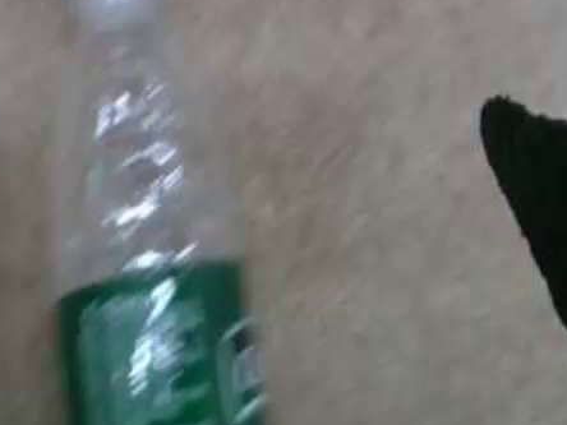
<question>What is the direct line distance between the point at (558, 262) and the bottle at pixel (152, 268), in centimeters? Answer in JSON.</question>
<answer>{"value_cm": 10.0}</answer>
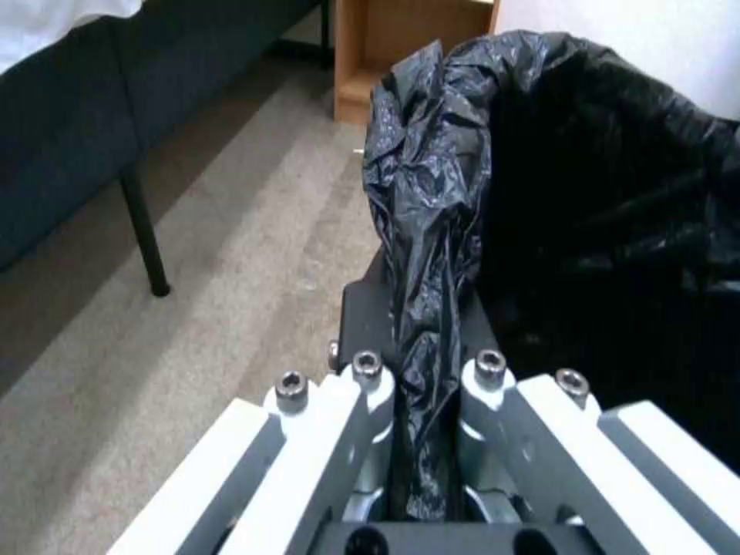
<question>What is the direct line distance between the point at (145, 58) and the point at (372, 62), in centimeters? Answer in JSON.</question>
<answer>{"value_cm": 85.1}</answer>
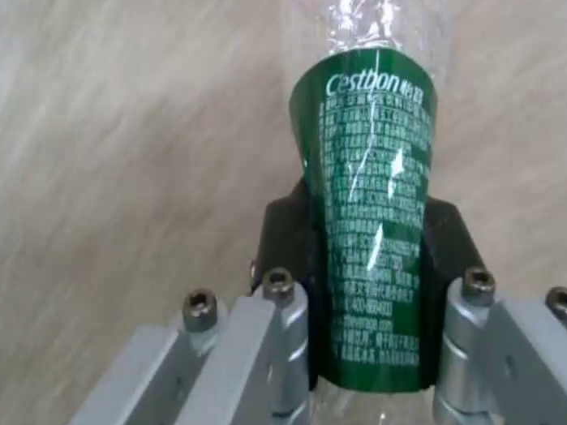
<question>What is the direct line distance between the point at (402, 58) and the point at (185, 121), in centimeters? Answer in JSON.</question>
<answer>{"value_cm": 10.1}</answer>
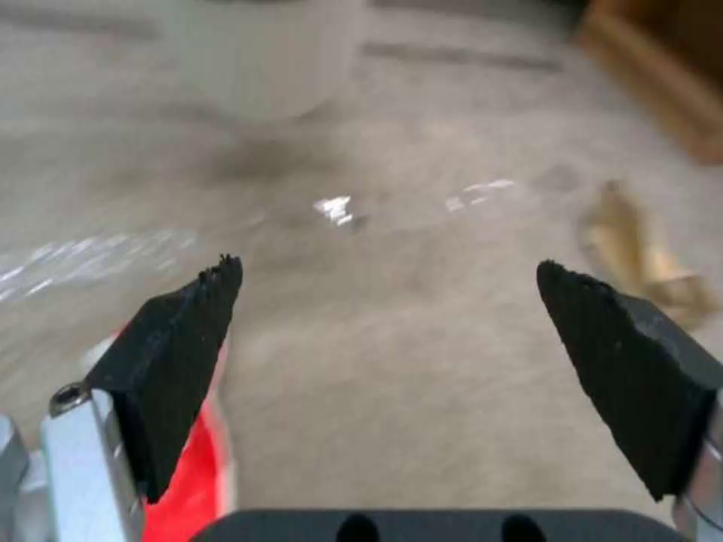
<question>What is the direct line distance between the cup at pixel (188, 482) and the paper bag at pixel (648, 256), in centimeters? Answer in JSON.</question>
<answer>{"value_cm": 52.6}</answer>
